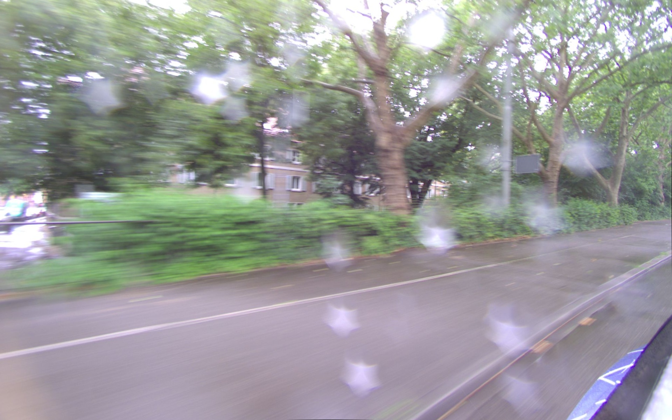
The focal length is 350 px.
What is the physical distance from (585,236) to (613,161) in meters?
19.3

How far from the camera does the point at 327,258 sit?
8.18 m

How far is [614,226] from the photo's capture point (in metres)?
21.8

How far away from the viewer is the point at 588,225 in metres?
18.5

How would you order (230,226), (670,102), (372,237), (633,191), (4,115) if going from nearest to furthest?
1. (230,226)
2. (372,237)
3. (4,115)
4. (670,102)
5. (633,191)

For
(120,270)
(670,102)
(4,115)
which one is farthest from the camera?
(670,102)

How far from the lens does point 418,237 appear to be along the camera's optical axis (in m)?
10.0

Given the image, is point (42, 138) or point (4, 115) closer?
point (42, 138)

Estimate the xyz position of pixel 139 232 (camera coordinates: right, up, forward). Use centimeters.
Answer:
(-331, -43, 597)

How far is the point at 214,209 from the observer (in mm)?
6510

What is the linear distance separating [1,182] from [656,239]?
26.9 m

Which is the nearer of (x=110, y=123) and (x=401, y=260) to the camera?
(x=401, y=260)

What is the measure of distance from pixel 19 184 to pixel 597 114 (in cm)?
3889

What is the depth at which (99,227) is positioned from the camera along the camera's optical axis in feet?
18.9

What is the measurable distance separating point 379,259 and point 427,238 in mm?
2219

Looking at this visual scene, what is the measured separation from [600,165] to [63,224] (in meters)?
32.0

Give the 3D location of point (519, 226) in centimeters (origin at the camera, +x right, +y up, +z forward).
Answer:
(741, -79, 1372)

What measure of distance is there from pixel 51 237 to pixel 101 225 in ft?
2.22

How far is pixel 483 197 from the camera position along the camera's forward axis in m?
15.6

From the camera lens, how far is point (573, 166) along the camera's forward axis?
28.4m

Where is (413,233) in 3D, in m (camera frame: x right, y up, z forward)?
(2.37, -0.77, 10.00)

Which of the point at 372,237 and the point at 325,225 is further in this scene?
the point at 372,237

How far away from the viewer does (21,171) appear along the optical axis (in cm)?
1302
